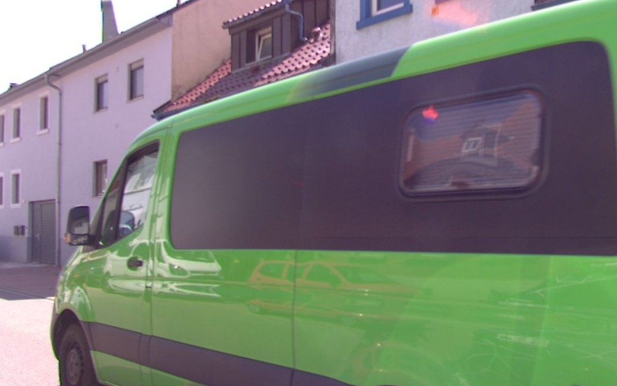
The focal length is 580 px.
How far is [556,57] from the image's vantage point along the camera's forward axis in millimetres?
1982

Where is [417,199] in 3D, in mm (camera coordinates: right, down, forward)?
(446, 25, 2345)

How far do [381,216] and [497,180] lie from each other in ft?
2.05

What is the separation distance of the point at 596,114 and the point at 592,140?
0.09 m

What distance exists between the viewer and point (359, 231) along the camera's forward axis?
110 inches

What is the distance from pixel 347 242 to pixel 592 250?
1.15 metres

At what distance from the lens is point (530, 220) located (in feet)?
6.47

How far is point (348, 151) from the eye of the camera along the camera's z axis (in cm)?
271

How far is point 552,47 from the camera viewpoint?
2020mm

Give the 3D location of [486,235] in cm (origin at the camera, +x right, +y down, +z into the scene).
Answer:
(64, 15, 202)

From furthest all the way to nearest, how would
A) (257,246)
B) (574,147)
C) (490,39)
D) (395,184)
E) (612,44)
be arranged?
(257,246), (395,184), (490,39), (574,147), (612,44)

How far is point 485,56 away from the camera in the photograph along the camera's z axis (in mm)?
2215

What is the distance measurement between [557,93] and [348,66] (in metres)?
1.10

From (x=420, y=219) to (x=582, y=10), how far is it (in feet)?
3.19

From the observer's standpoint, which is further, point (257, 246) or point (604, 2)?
point (257, 246)

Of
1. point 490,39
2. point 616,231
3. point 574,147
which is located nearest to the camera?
point 616,231

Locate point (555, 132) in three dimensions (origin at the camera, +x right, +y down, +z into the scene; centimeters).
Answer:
(89, -22, 201)

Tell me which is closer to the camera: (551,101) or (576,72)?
(576,72)

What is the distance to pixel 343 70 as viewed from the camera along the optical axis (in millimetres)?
2922

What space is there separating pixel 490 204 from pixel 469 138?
276 millimetres

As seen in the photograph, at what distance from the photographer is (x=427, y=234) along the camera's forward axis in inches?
88.9

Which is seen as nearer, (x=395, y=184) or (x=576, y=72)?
(x=576, y=72)

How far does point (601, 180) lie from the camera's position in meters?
1.83
